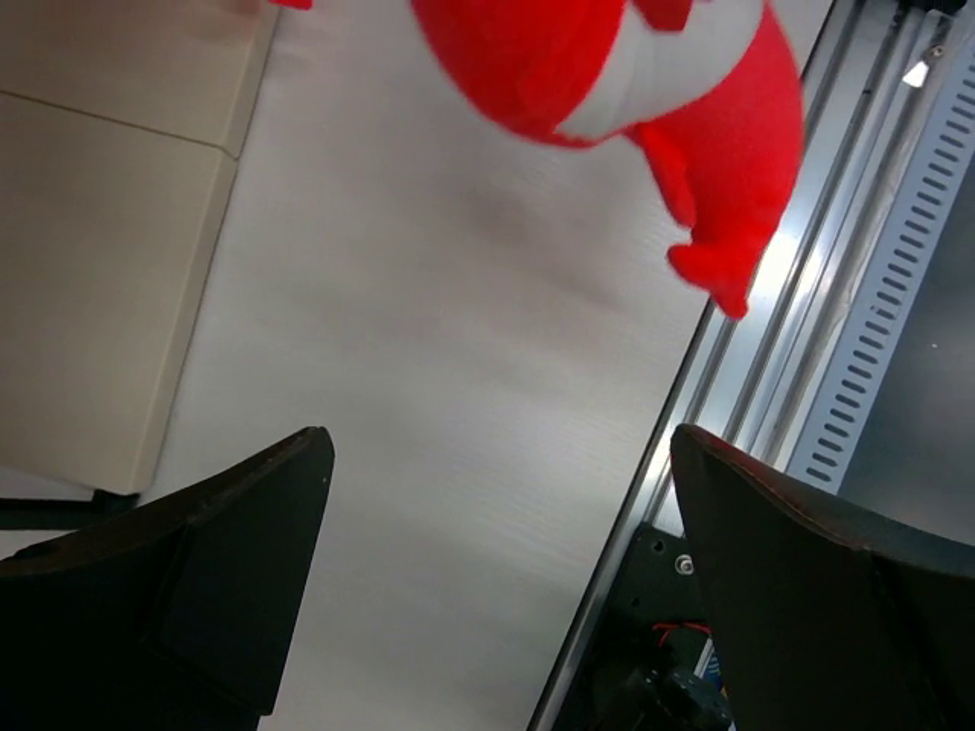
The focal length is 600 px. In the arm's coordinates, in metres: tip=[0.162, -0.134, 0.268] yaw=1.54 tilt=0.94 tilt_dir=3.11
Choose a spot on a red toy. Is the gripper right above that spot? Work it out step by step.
Red toy: pixel (689, 76)
Spot straight below the gripper: (501, 420)
Offset right in the picture ≈ 0.061 m
Offset up in the picture ≈ 0.115 m
Picture right, in the arm's axes = (cos(yaw), sin(yaw)) = (cos(1.54), sin(1.54)) = (0.031, 1.000)
Picture up, in the arm's axes = (-sin(yaw), cos(yaw)) = (-1.000, 0.031)
Move = offset right * picture right + offset up * picture up = 0.061 * (0.031, 1.000) + 0.115 * (-1.000, 0.031) = (-0.113, 0.065) m
New position = tip + move = (0.162, -0.134) + (-0.113, 0.065) = (0.049, -0.069) m
Distance to move = sqrt((-0.113)^2 + 0.065^2) = 0.130 m
Lined up (within 0.02 m)? 0.130 >= 0.02, so no
